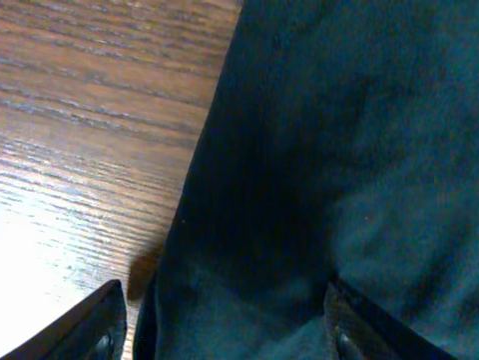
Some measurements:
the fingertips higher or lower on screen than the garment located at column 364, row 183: lower
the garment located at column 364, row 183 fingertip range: 5.1 centimetres
